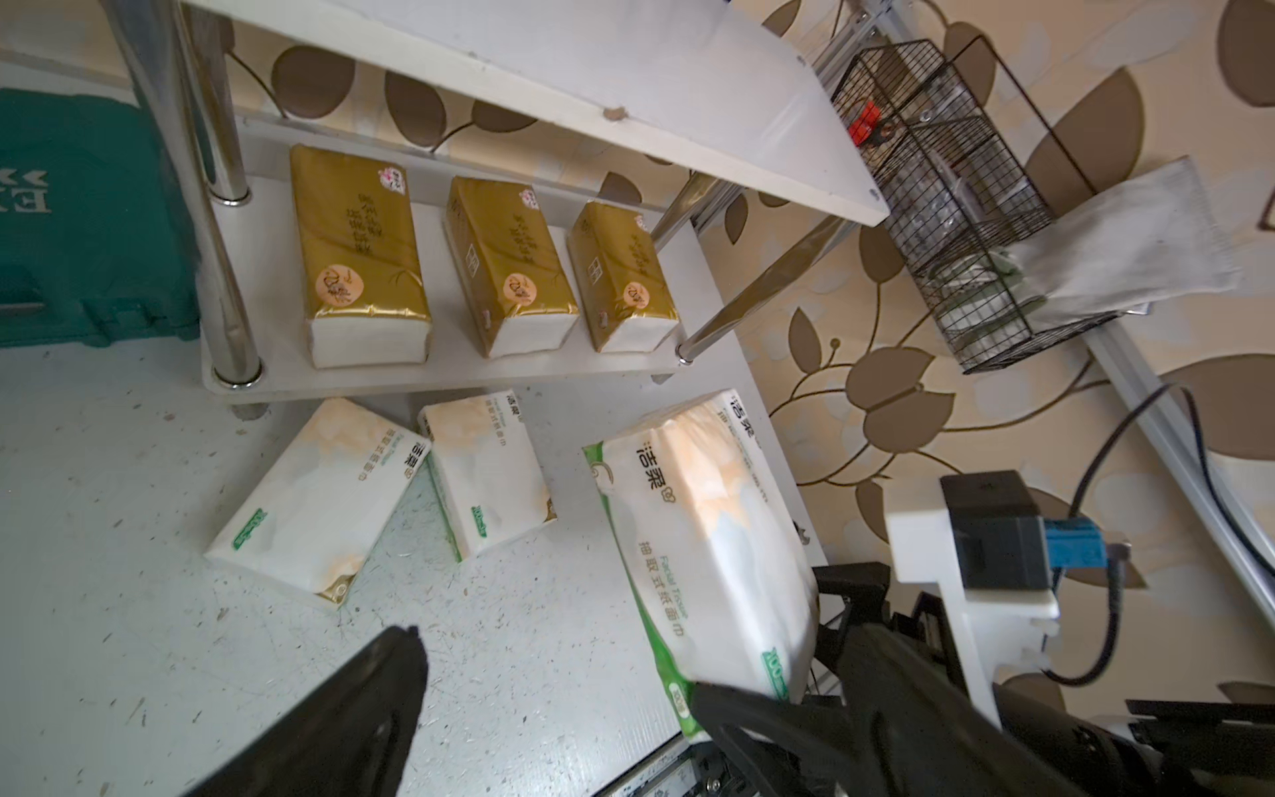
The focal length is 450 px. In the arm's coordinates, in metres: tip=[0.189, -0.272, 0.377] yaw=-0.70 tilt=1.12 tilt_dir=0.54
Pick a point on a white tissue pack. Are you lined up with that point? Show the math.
White tissue pack: pixel (701, 524)
Spot straight below the gripper: (379, 680)
Offset right in the image: about 0.067 m
Offset up in the image: about 0.049 m
Image right, in the arm's axes = (cos(yaw), sin(yaw)) = (cos(-0.70), sin(-0.70)) = (0.765, -0.644)
Image up, in the arm's axes = (-sin(yaw), cos(yaw)) = (0.644, 0.765)
Move = offset right * image right + offset up * image up = 0.067 * (0.765, -0.644) + 0.049 * (0.644, 0.765) = (0.083, -0.006) m
New position = tip + move = (0.189, -0.272) + (0.083, -0.006) = (0.272, -0.278) m
Distance to move = sqrt(0.083^2 + (-0.006)^2) = 0.083 m
Lined up (within 0.02 m)? 0.083 >= 0.02, so no
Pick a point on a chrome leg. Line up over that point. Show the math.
Chrome leg: pixel (143, 26)
Spot straight below the gripper: (379, 680)
Offset right in the image: about -0.156 m
Offset up in the image: about 0.165 m
Image right, in the arm's axes = (cos(yaw), sin(yaw)) = (cos(-0.70), sin(-0.70)) = (0.765, -0.644)
Image up, in the arm's axes = (-sin(yaw), cos(yaw)) = (0.644, 0.765)
Move = offset right * image right + offset up * image up = -0.156 * (0.765, -0.644) + 0.165 * (0.644, 0.765) = (-0.013, 0.227) m
New position = tip + move = (0.189, -0.272) + (-0.013, 0.227) = (0.176, -0.045) m
Distance to move = sqrt((-0.013)^2 + 0.227^2) = 0.227 m
Lined up before the move (within 0.02 m)? 0.227 >= 0.02, so no
